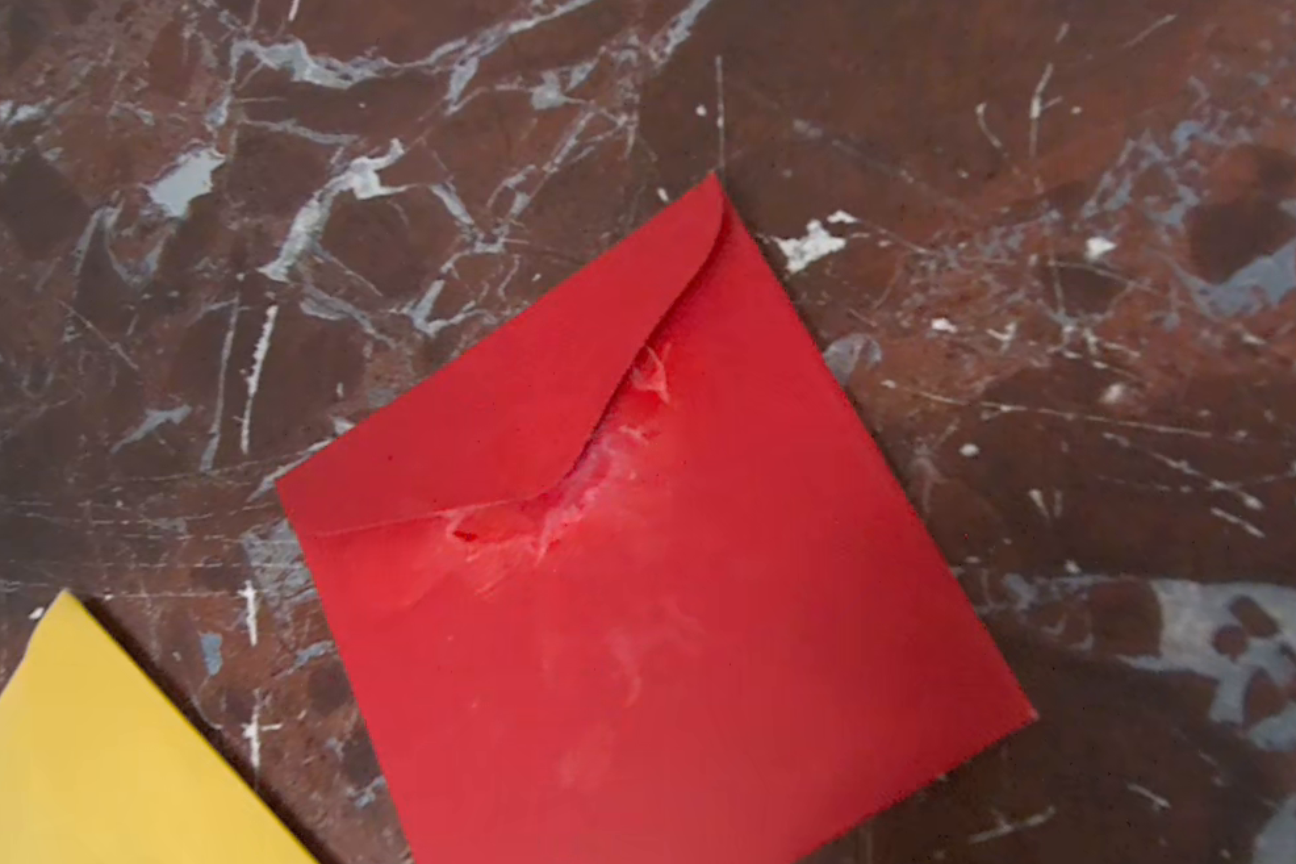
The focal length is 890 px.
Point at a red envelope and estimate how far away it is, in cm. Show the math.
Location: (664, 641)
Endpoints: (374, 745), (876, 447)
Size in pixels = sqrt((876 - 374)**2 + (745 - 447)**2) = 584 px
Actual size ~ 10.9 cm
Distance = focal length * actual size / size in pixels = 890 * 10.9 / 584 = 16.6 cm
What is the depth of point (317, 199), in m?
0.207
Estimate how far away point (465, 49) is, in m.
0.205
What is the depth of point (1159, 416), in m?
0.150
